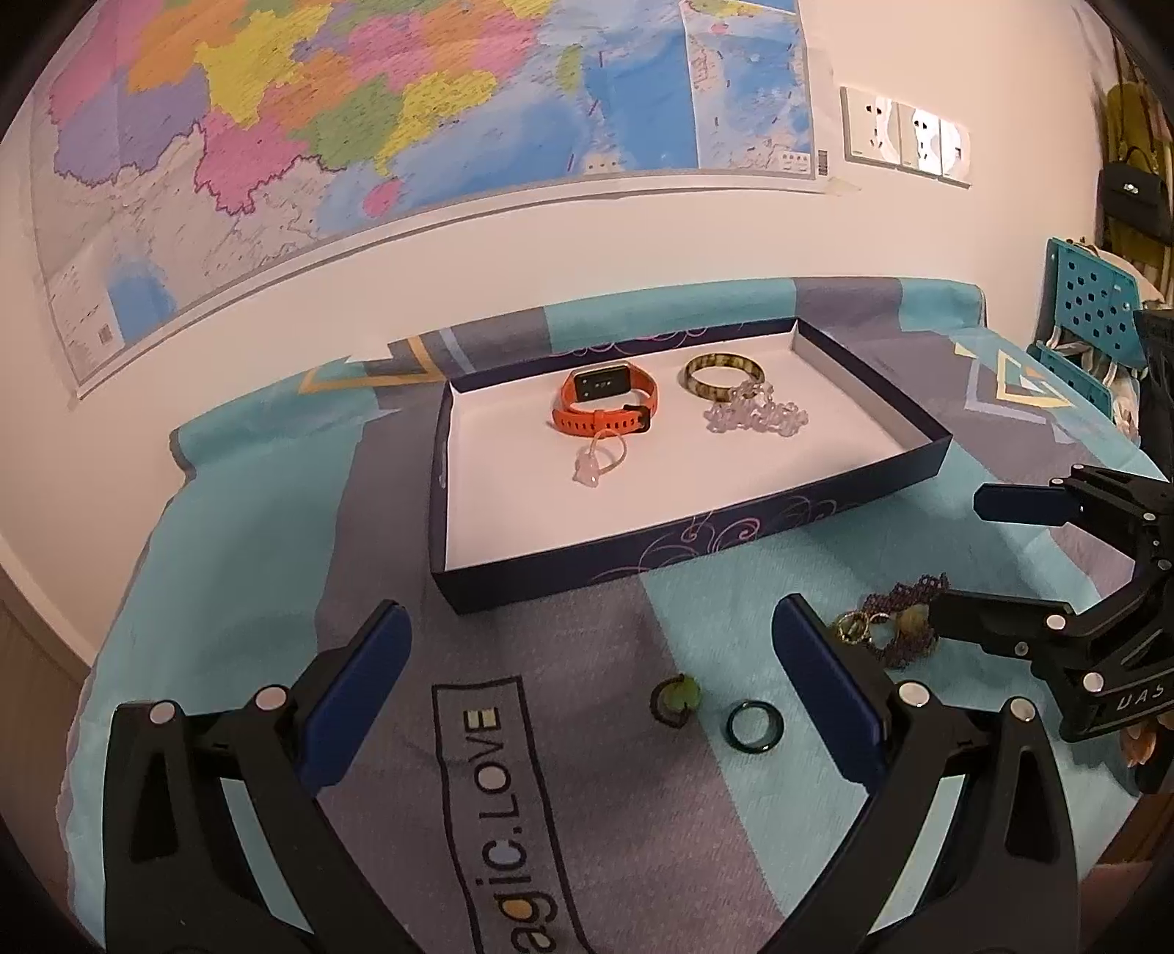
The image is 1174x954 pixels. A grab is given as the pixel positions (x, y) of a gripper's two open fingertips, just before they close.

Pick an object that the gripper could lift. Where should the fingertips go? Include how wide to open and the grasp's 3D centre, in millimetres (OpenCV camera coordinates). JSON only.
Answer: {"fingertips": [[541, 420], [671, 403]], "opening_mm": 89, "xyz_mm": [11, -42, 301]}

